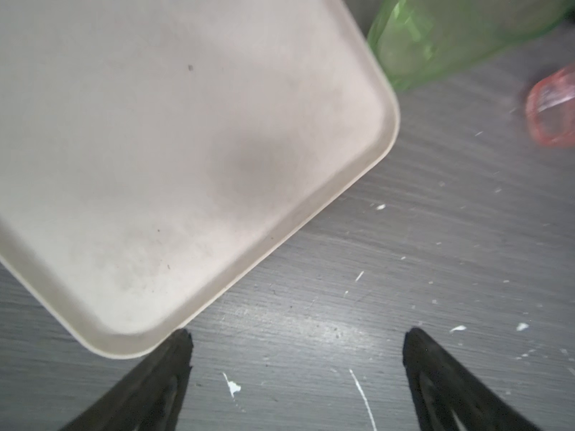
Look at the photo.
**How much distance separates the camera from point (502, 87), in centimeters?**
Approx. 19.6cm.

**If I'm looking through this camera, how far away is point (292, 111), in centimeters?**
Approx. 17.7cm.

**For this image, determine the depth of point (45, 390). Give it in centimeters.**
Approx. 16.9cm.

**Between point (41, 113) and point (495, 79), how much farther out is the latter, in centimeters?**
Approx. 4.1cm.

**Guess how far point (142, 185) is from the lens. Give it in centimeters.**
Approx. 16.7cm.

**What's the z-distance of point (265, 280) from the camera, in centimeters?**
Approx. 18.3cm.

